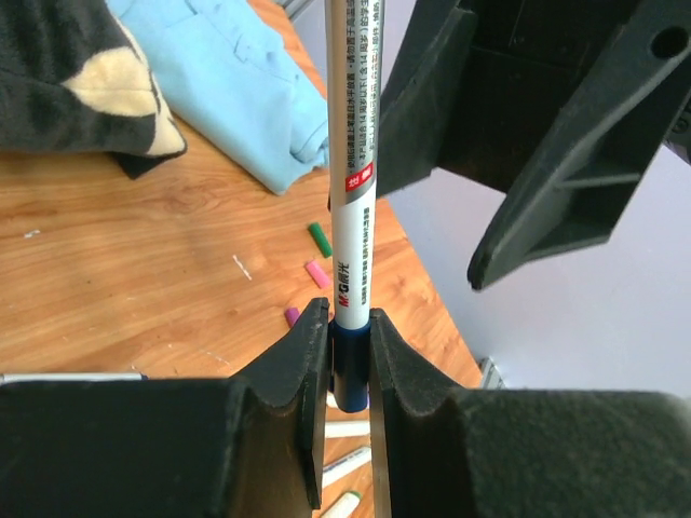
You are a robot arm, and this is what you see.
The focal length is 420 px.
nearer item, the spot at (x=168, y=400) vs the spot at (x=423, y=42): the spot at (x=168, y=400)
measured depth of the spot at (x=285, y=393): 7 centimetres
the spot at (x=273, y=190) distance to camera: 45 centimetres
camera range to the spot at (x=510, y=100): 16 centimetres
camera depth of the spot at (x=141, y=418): 3 centimetres
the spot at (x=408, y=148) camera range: 15 centimetres
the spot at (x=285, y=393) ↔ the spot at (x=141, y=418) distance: 4 centimetres
